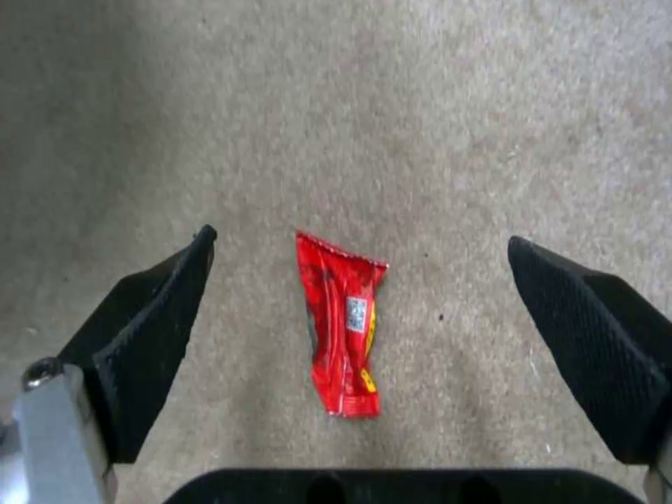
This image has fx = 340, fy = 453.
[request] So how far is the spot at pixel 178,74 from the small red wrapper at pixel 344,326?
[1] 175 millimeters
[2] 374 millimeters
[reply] 1
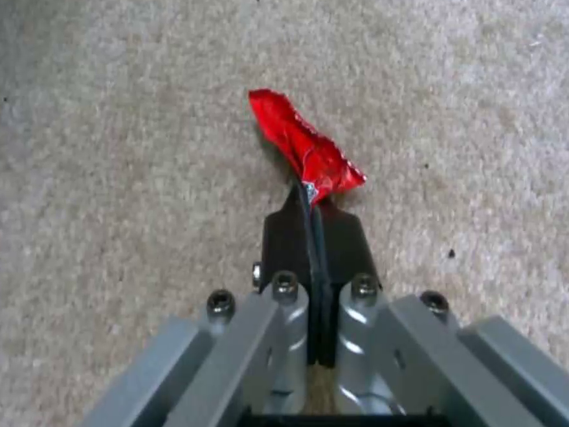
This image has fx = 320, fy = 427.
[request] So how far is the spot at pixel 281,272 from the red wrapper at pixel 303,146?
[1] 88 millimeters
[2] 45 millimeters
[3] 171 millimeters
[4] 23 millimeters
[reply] 2
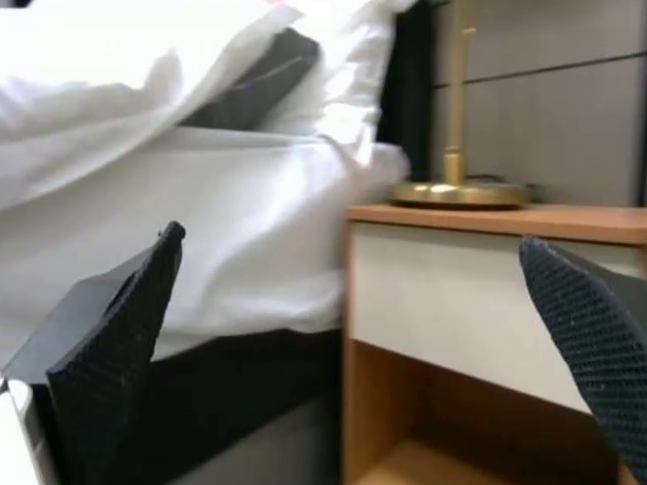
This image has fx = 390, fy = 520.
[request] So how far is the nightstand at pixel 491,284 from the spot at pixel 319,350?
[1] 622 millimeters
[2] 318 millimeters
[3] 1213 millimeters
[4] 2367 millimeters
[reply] 2
